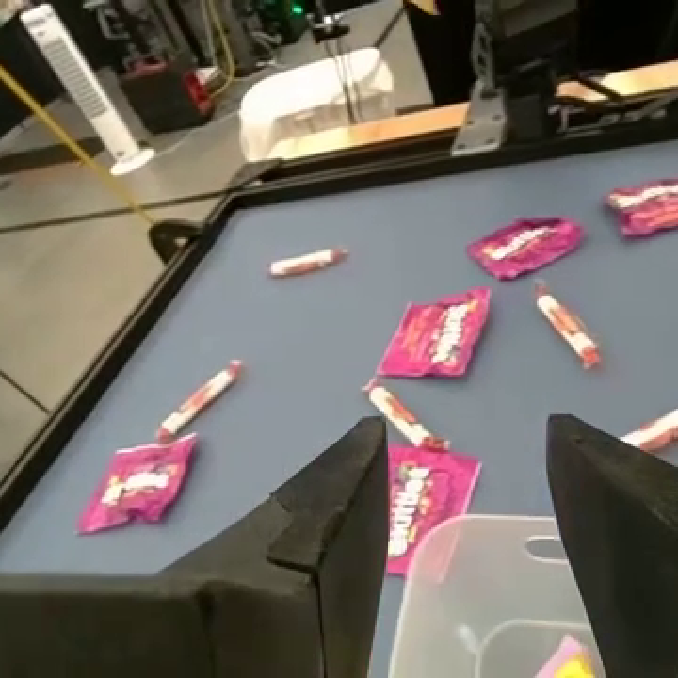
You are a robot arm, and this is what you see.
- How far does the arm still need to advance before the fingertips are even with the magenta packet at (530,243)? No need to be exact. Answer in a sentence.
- Along where the gripper points, the separation between its tips and the magenta packet at (530,243) is 0.41 m.
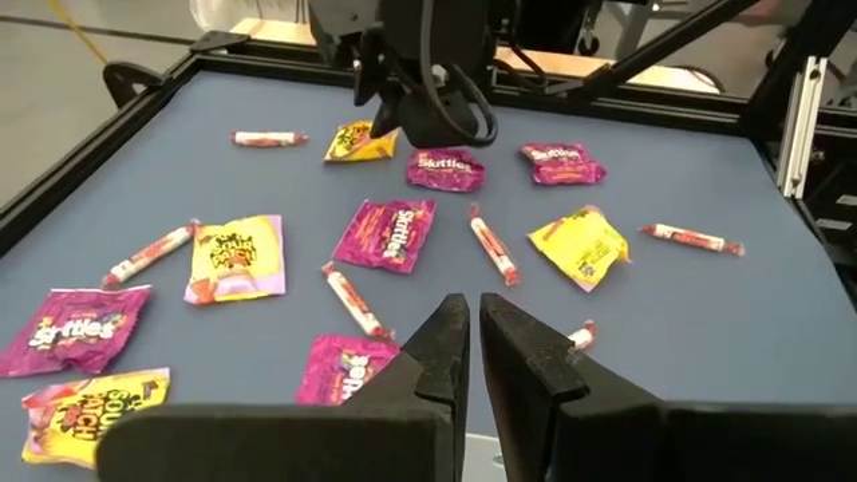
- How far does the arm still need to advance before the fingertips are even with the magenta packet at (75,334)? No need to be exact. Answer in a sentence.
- Along where the gripper points, the separation between its tips and the magenta packet at (75,334) is 0.17 m.
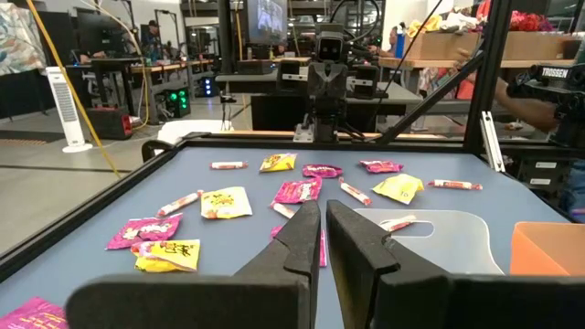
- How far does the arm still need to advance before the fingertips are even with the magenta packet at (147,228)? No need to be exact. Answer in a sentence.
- Along where the gripper points, the separation between its tips and the magenta packet at (147,228) is 0.25 m.
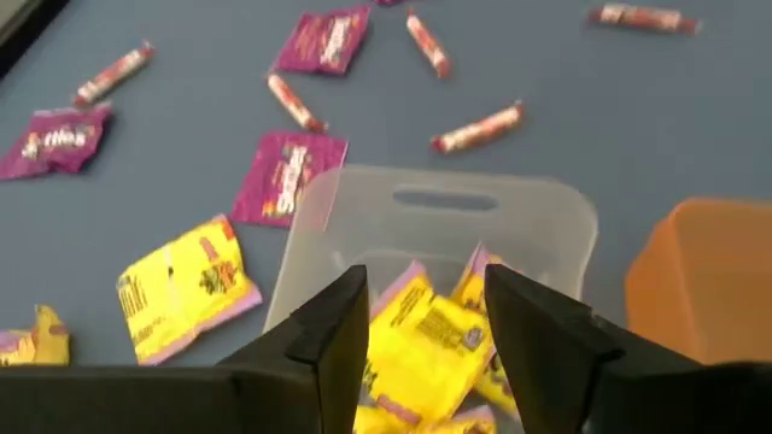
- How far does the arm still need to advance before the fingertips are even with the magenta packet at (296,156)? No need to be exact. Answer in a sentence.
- Along where the gripper points, the separation between its tips and the magenta packet at (296,156) is 0.20 m.
